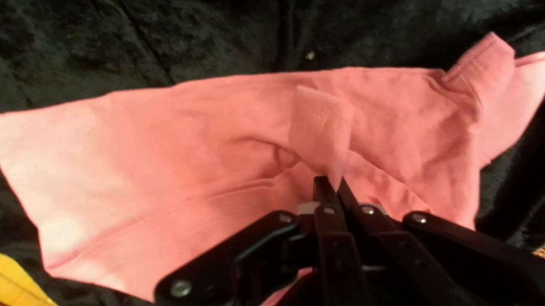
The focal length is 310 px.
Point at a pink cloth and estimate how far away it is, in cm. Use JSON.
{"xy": [128, 169], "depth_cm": 18.6}
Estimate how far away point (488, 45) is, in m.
0.159
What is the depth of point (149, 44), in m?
0.180
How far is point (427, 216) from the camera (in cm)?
12.0
